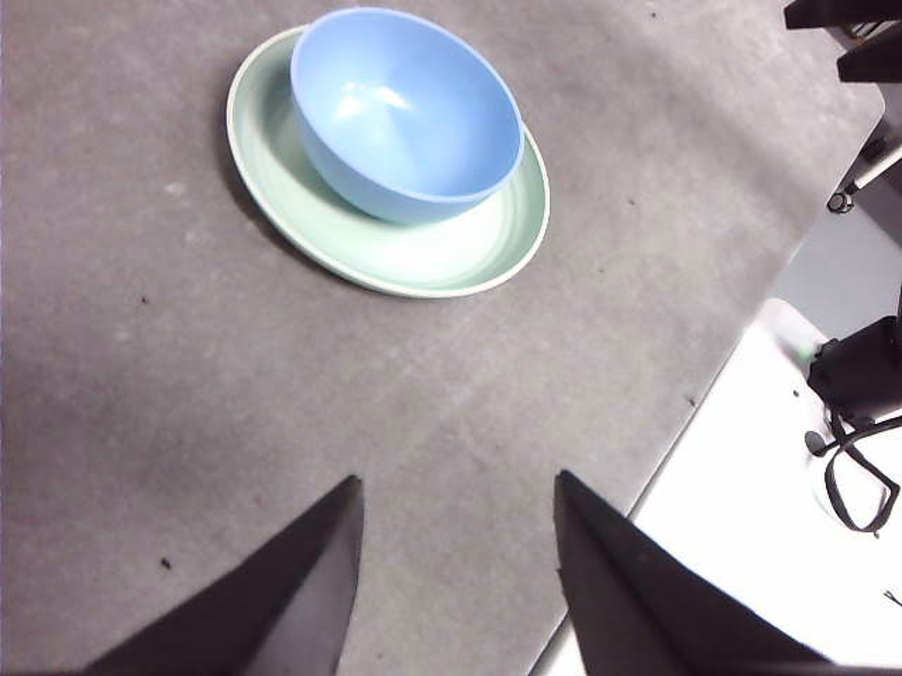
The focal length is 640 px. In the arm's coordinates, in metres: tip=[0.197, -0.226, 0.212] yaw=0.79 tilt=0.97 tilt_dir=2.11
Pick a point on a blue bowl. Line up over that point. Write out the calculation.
Blue bowl: pixel (412, 127)
Going straight down, the gripper lands at: (309, 633)
Error right in the picture: about 0.025 m
Error up in the picture: about 0.305 m
Picture right, in the arm's axes = (cos(yaw), sin(yaw)) = (cos(0.79), sin(0.79)) = (0.704, 0.710)
Picture up, in the arm's axes = (-sin(yaw), cos(yaw)) = (-0.710, 0.704)
Move = error right * picture right + error up * picture up = 0.025 * (0.704, 0.710) + 0.305 * (-0.710, 0.704) = (-0.199, 0.232) m
Goal = tip + move = (0.197, -0.226) + (-0.199, 0.232) = (-0.002, 0.006) m
Distance to move = sqrt((-0.199)^2 + 0.232^2) = 0.306 m
Lined up to begin with (within 0.02 m)? 0.306 >= 0.02, so no
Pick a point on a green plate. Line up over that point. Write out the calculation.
Green plate: pixel (471, 252)
Going straight down, the gripper lands at: (309, 633)
Error right in the picture: about 0.072 m
Error up in the picture: about 0.225 m
Picture right, in the arm's axes = (cos(yaw), sin(yaw)) = (cos(0.79), sin(0.79)) = (0.704, 0.710)
Picture up, in the arm's axes = (-sin(yaw), cos(yaw)) = (-0.710, 0.704)
Move = error right * picture right + error up * picture up = 0.072 * (0.704, 0.710) + 0.225 * (-0.710, 0.704) = (-0.109, 0.210) m
Goal = tip + move = (0.197, -0.226) + (-0.109, 0.210) = (0.088, -0.016) m
Distance to move = sqrt((-0.109)^2 + 0.210^2) = 0.237 m
Lined up to begin with (within 0.02 m)? 0.237 >= 0.02, so no
